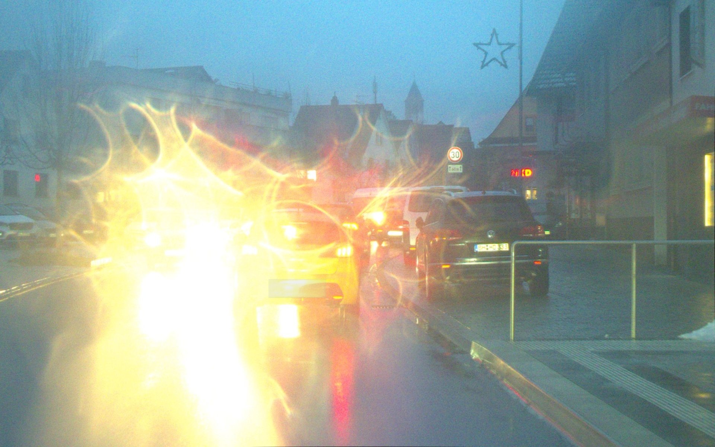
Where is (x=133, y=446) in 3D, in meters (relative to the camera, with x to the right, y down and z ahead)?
(-1.40, 1.42, 8.05)

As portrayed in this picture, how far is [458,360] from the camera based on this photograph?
1954cm

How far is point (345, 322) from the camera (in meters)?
16.3

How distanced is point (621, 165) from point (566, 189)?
64.4 feet

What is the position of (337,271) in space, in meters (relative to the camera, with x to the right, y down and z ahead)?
(-0.23, 0.67, 16.39)

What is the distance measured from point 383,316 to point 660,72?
54.3 feet

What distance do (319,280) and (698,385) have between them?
284 inches

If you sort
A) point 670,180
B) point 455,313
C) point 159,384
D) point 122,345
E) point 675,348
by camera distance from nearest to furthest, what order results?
point 159,384 → point 675,348 → point 122,345 → point 455,313 → point 670,180

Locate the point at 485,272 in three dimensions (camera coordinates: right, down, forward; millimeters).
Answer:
(1996, 824, 19607)

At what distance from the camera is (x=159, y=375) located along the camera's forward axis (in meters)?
11.5

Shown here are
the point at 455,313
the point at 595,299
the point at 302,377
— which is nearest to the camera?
the point at 302,377

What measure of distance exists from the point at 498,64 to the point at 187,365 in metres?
28.0

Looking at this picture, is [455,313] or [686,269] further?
[686,269]

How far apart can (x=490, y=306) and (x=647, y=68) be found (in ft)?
50.2

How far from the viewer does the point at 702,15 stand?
74.6 feet

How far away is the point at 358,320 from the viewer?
642 inches

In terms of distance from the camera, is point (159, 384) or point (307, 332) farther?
point (307, 332)

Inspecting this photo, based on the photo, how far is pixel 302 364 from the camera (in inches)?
642

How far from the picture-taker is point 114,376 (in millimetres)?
11308

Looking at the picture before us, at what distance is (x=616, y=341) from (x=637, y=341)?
103 centimetres

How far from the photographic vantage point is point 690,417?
27.6 ft

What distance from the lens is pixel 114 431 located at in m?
8.64

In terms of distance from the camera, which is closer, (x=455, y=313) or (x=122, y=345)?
(x=122, y=345)
